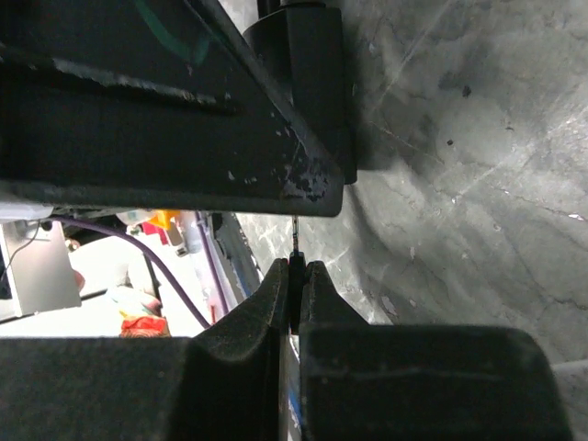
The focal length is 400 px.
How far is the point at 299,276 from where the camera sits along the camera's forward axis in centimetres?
12.2

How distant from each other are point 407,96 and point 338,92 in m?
0.022

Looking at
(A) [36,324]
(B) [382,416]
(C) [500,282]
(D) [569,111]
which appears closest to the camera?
(B) [382,416]

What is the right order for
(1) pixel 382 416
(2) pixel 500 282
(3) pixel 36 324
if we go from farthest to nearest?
1. (3) pixel 36 324
2. (2) pixel 500 282
3. (1) pixel 382 416

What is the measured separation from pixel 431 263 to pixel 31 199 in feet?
0.300

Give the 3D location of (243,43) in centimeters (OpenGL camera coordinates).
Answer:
(-1.1, 4.0, -9.0)

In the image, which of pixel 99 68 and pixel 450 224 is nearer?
pixel 99 68

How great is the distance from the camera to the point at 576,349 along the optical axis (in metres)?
0.072

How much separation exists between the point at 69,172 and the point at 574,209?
0.297ft

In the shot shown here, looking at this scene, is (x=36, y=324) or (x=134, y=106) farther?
(x=36, y=324)

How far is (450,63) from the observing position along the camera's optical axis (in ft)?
0.275

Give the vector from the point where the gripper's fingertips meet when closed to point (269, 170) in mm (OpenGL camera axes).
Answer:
(-10, 30, 52)

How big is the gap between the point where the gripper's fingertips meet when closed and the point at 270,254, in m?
0.120

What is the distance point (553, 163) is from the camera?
0.222ft

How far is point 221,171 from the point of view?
0.092 meters

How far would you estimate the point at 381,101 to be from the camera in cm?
11.1

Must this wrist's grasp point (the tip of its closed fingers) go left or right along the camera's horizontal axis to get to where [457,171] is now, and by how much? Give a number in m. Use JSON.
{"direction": "right", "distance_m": 0.034}

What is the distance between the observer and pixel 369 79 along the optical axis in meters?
0.113

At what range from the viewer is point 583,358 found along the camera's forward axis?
71mm

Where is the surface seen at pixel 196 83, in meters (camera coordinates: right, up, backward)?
(-0.021, 0.030, -0.087)

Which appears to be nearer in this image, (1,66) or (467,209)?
(1,66)

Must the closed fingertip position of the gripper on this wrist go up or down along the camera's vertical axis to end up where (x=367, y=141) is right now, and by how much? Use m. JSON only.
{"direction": "up", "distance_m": 0.043}

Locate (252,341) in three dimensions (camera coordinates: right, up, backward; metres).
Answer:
(-0.008, -0.022, -0.075)

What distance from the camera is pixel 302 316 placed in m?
0.092
